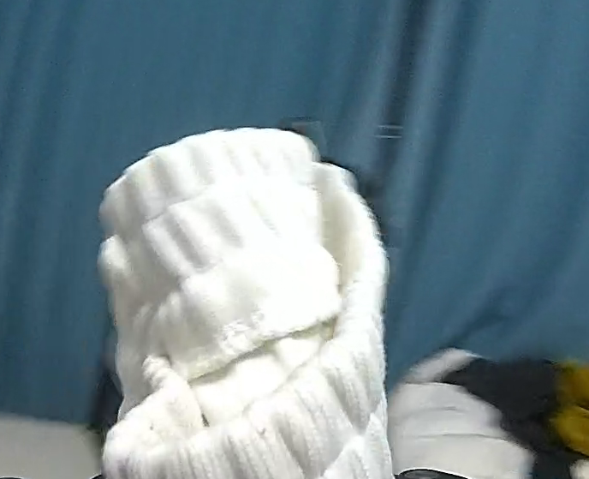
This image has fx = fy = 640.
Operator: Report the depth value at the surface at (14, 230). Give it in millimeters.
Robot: It's 1564 millimeters away.
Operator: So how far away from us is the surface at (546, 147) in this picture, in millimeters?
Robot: Approximately 1441 millimeters.
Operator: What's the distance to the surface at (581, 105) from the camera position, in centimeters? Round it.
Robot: It's 143 centimeters away.
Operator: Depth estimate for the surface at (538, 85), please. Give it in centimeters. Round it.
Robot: Estimated at 143 centimeters.
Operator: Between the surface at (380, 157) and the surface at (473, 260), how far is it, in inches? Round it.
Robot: I get 13 inches.
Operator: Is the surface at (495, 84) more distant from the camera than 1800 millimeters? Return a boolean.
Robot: False
